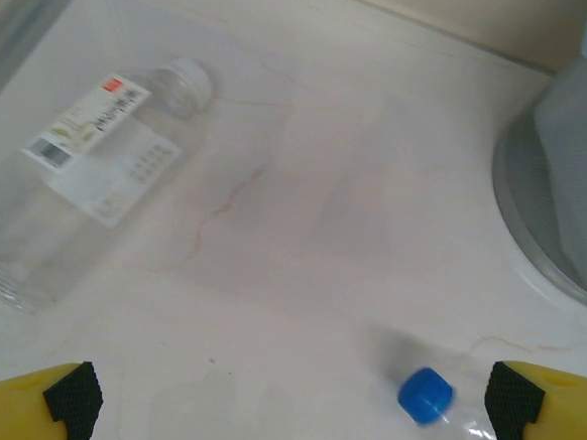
Wedging a spacer between the white cap seen at (188, 69) and the small bottle seen at (42, 215), should it be placed just right or left of the white cap seen at (188, 69) in the image? -> left
If you push the white cap seen at (188, 69) sideways from its right side, as seen from the camera, does it move toward the gripper or away from the gripper? -> away from the gripper
